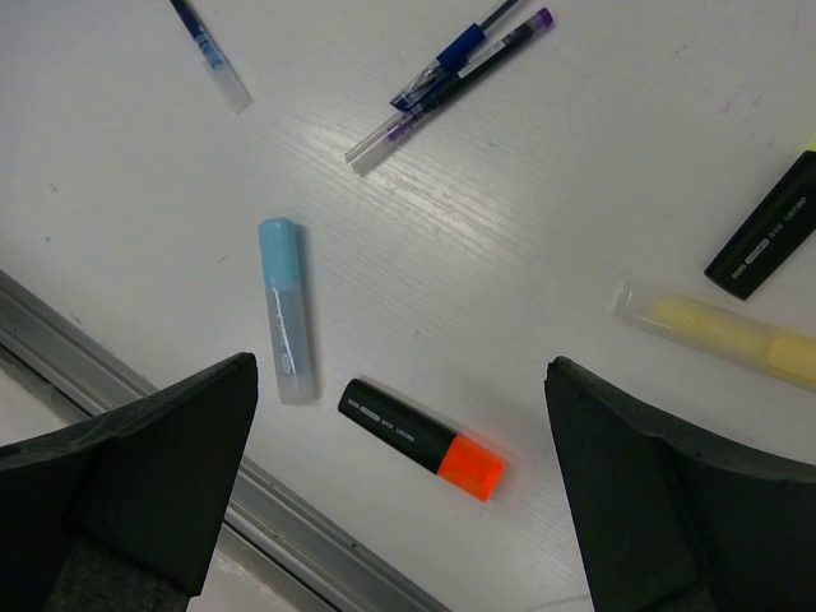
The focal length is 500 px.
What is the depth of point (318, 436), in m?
0.326
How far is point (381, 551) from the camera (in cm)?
31.6
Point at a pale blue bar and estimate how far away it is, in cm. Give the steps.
Pixel: (286, 310)
Edges: (276, 218), (297, 403)
Size in pixels = √((297 - 276)² + (403 - 218)²) = 186 px
Real size ≈ 11.9 cm
Distance = focal length × real size / size in pixels = 500 × 11.9 / 186 = 32.0 cm
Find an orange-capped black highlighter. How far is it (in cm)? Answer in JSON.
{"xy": [421, 440], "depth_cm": 29.1}
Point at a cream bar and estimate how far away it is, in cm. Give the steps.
Pixel: (721, 335)
Edges: (711, 355), (727, 309)
Size in pixels = √((727 - 711)² + (355 - 309)²) = 49 px
Real size ≈ 2.5 cm
Distance = focal length × real size / size in pixels = 500 × 2.5 / 49 = 25.5 cm
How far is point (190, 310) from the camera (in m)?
0.350
